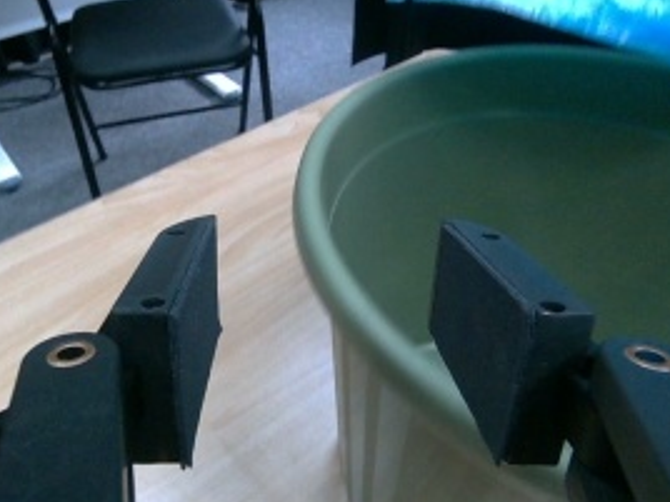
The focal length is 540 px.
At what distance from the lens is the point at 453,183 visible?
27.7 centimetres

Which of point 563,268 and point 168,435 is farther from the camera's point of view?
point 563,268

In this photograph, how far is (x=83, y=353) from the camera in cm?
6.9

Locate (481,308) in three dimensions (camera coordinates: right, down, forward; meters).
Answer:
(0.023, 0.009, 0.091)

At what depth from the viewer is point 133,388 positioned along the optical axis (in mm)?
75

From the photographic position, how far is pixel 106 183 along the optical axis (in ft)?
4.641

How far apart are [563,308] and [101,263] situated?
1.305 feet

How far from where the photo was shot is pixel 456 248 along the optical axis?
0.100 meters

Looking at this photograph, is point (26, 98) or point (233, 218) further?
point (26, 98)

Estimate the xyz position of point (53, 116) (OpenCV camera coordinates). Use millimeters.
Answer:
(-920, -443, 1672)

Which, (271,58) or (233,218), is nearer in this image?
(233,218)

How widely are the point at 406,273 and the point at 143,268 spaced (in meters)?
0.203

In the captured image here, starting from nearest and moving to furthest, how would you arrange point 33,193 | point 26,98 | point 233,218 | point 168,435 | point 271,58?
point 168,435, point 233,218, point 33,193, point 26,98, point 271,58

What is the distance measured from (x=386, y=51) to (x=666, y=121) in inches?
58.03

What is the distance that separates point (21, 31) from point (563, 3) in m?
1.750

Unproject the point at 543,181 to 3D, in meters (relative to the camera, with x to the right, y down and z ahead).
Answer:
(0.103, -0.035, 0.283)

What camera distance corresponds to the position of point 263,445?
0.319 meters

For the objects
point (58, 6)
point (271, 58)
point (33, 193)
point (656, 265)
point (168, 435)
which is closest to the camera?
point (168, 435)

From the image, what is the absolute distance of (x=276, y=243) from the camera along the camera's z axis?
44.1 cm

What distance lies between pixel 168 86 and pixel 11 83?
1.930ft

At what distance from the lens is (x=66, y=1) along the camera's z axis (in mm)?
1581

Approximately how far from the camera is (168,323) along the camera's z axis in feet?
0.238
